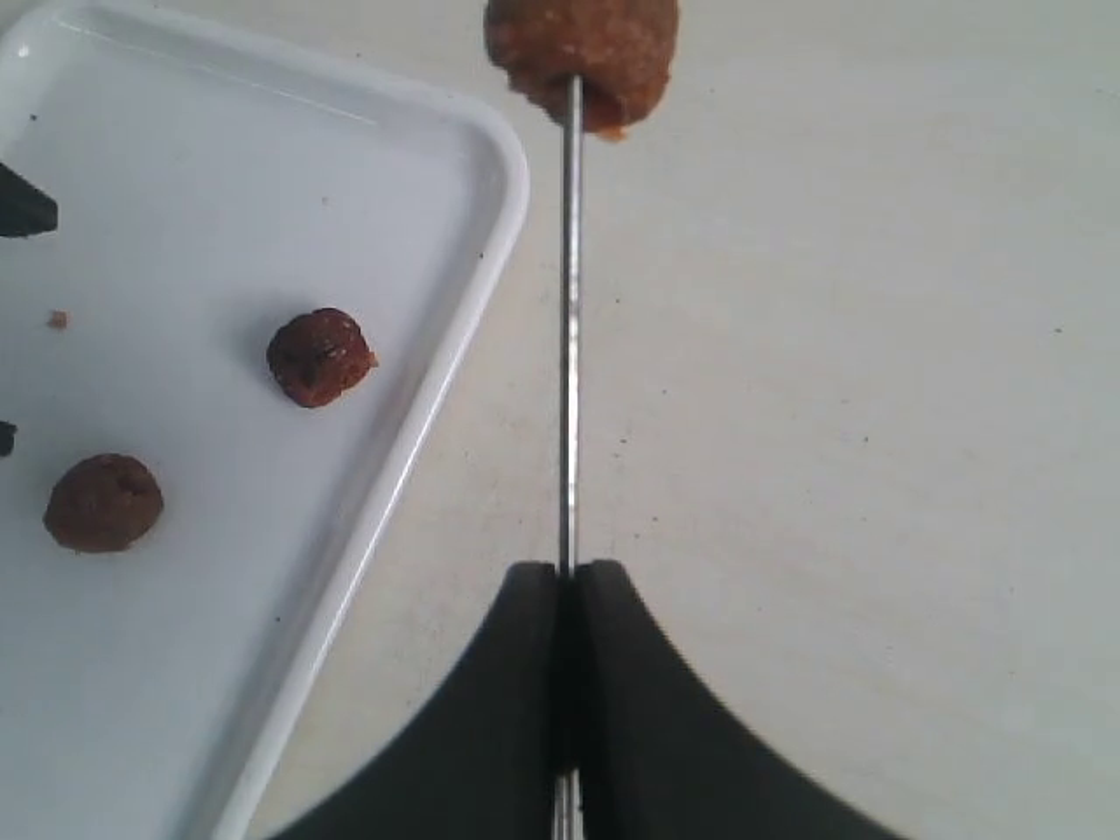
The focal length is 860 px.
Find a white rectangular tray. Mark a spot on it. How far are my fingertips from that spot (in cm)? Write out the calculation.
Where the fingertips would meet: pixel (568, 627), depth: about 12.0 cm
White rectangular tray: pixel (242, 182), depth: about 26.2 cm
Ahead = object depth - fingertip depth = 26.2 - 12.0 = 14.2 cm
Right of the fingertips: about -9.7 cm
Down from the fingertips: about -9.5 cm
Distance = sqrt(ahead^2 + right^2 + down^2) = sqrt(14.2^2 + (-9.7)^2 + (-9.5)^2) = 19.6 cm
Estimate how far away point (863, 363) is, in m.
0.216
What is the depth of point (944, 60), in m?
0.233
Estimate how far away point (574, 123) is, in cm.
10.1
